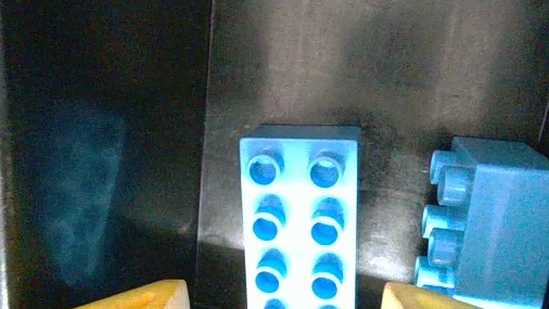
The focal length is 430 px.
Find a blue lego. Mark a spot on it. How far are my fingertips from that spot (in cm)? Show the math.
Where the fingertips would meet: at (286, 301), depth ≈ 9.4 cm
Blue lego: at (299, 170), depth ≈ 11.0 cm
Forward = object depth − fingertip depth = 11.0 − 9.4 = 1.6 cm
Right of the fingertips ≈ 0.4 cm
Down from the fingertips ≈ -2.8 cm
Distance = √(forward² + right² + down²) = √(1.6² + 0.4² + (-2.8)²) = 3.2 cm
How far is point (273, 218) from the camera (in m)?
0.111
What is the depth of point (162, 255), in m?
0.125
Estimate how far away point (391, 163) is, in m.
0.125
